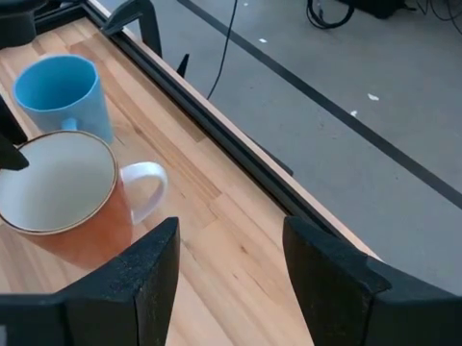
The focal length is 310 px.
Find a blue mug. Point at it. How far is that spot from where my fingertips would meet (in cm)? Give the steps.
Where the fingertips would meet: pixel (238, 227), depth ≈ 10.9 cm
Blue mug: pixel (57, 86), depth ≈ 37.2 cm
Ahead = object depth - fingertip depth = 37.2 - 10.9 = 26.3 cm
Right of the fingertips ≈ -19.1 cm
Down from the fingertips ≈ -12.3 cm
Distance = sqrt(ahead^2 + right^2 + down^2) = sqrt(26.3^2 + (-19.1)^2 + (-12.3)^2) = 34.8 cm
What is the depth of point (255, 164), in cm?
37.0
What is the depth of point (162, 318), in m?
0.08
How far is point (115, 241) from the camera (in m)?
0.27
